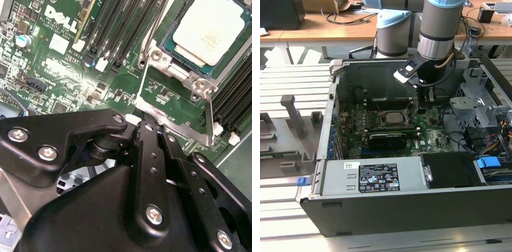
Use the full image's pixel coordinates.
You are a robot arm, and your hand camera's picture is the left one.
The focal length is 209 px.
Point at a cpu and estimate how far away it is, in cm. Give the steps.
Location: (209, 28)
Edges: (185, 13), (231, 45)
Apparent size = sqrt((231 - 185)**2 + (45 - 13)**2) = 56 px
True size ~ 4.4 cm
Distance = focal length * true size / apparent size = 209 * 4.4 / 56 = 16.4 cm
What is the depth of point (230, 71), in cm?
17.6
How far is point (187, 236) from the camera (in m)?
0.071
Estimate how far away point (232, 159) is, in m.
0.203
